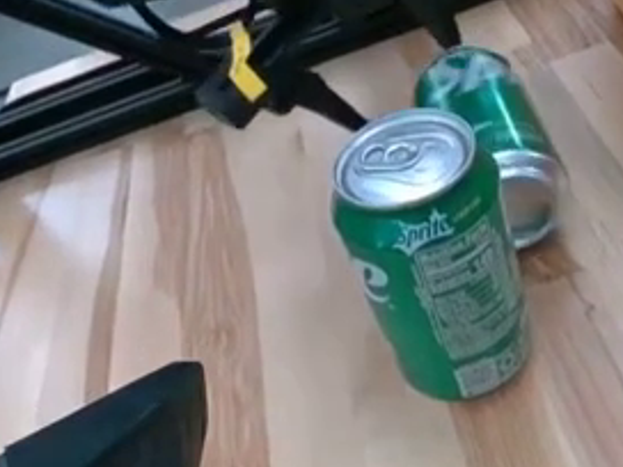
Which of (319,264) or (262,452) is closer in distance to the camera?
(262,452)

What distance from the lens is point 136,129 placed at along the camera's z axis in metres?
0.626

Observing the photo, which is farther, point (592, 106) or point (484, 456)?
point (592, 106)

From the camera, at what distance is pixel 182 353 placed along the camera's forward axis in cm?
42.3

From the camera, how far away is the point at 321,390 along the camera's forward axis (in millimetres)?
369

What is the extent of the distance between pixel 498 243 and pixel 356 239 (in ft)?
0.179

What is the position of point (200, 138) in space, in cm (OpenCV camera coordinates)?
(-8.3, -7.2, 58.4)

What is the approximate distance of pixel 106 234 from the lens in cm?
53.5

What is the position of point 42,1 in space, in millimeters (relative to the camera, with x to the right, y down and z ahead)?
(-189, -164, 556)

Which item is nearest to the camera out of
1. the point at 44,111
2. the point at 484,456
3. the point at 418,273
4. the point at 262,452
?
the point at 418,273

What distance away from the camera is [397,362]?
33.5 centimetres

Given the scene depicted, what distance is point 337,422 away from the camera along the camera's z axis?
352mm

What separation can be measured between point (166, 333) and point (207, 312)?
0.026 meters

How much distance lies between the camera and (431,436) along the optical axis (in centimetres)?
32.9

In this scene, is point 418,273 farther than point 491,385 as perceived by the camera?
No

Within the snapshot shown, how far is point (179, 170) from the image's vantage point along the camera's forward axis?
1.843ft

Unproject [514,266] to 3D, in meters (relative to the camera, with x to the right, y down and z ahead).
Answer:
(0.083, 0.014, 0.299)

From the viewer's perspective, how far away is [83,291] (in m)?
0.496

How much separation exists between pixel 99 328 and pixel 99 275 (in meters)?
0.050

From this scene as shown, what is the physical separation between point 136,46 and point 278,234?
0.212 metres

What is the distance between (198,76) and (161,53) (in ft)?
0.108

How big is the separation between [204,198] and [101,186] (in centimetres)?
10.4

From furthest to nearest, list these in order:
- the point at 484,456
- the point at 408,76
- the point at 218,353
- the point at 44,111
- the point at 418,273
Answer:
1. the point at 44,111
2. the point at 408,76
3. the point at 218,353
4. the point at 484,456
5. the point at 418,273
